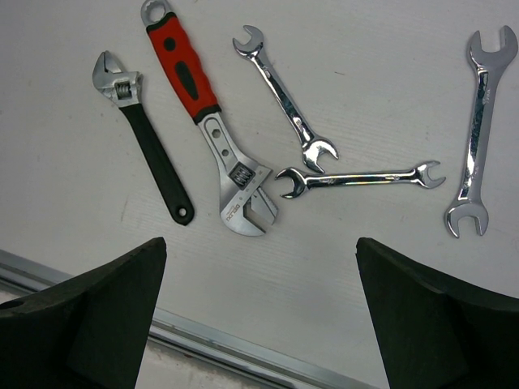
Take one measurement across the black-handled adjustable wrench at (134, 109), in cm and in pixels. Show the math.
Physical span ≈ 18.1 cm
Edge pixels: (102, 54), (194, 210)
Span in pixels = √((194 - 102)² + (210 - 54)²) = 181 px
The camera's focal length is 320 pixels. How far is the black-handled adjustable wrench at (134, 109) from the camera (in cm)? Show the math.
Distance = focal length · physical span / span in pixels = 320 · 18.1 / 181 = 32.0 cm
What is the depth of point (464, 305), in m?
0.07
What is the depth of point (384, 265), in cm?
11.4
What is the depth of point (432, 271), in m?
0.10
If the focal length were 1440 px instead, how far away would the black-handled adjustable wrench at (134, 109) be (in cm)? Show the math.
Distance = focal length · physical span / span in pixels = 1440 · 18.1 / 181 = 144.0 cm
